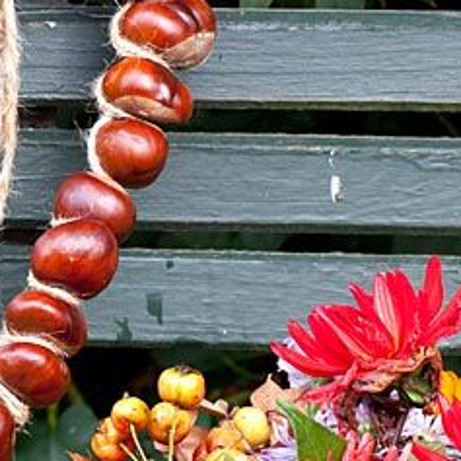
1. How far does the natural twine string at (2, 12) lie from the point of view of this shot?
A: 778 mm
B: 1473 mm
A
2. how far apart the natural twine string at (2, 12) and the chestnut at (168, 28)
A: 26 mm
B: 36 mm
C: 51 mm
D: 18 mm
C
